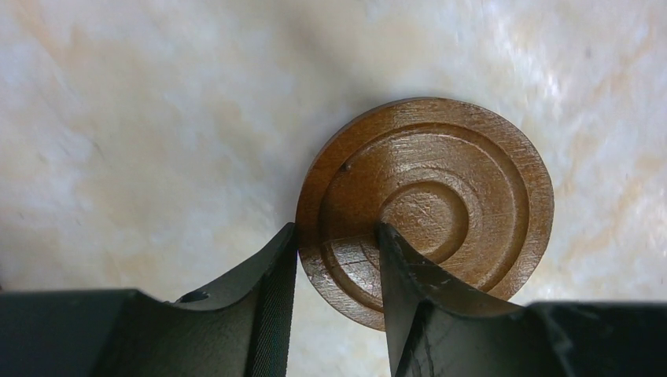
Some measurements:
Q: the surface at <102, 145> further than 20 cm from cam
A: No.
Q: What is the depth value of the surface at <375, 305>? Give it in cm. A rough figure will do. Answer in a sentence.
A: The surface at <375, 305> lies at roughly 16 cm from the camera.
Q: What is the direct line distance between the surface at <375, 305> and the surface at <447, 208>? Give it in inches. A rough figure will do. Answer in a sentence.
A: The estimated distance from the surface at <447, 208> to the surface at <375, 305> is 2 in.
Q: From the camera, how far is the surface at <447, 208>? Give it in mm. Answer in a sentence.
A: From where the picture was taken, the surface at <447, 208> is about 145 mm away.
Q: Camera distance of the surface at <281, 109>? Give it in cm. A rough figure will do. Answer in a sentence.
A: The estimated depth of the surface at <281, 109> from the camera is 14 cm.
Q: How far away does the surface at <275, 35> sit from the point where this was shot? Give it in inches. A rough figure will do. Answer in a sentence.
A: From the viewpoint of this photo, the surface at <275, 35> is 5 in away.
